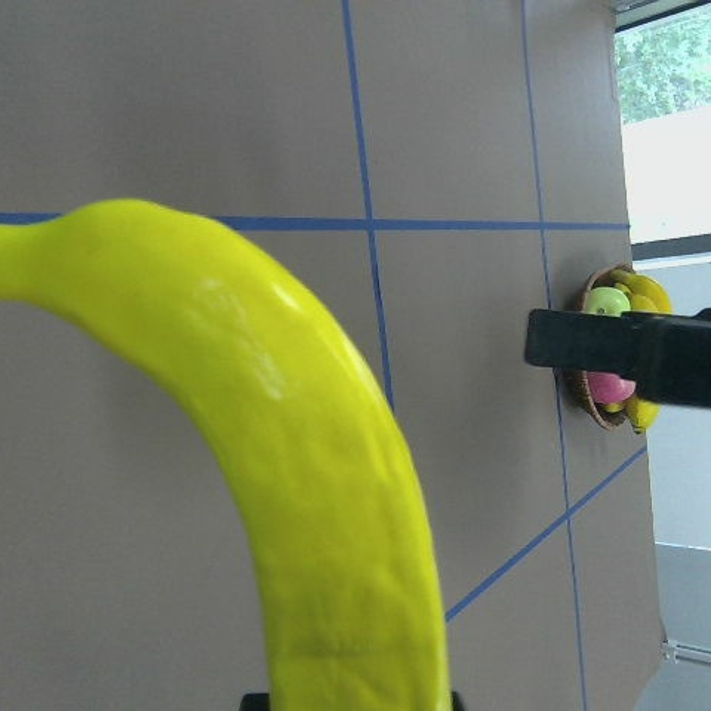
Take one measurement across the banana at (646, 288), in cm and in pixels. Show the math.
True span ≈ 8.9 cm
Opposite edges: (621, 270), (671, 307)
Span in the image = sqrt((671 - 621)^2 + (307 - 270)^2) = 62 px
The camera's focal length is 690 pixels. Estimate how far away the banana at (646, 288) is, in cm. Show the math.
Depth = focal length * true span / span in the image = 690 * 8.9 / 62 = 99.0 cm
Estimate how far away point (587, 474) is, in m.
0.972
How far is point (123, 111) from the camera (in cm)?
42.1
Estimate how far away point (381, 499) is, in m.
0.125
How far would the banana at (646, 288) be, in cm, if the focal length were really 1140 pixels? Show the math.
Depth = focal length * true span / span in the image = 1140 * 8.9 / 62 = 163.6 cm
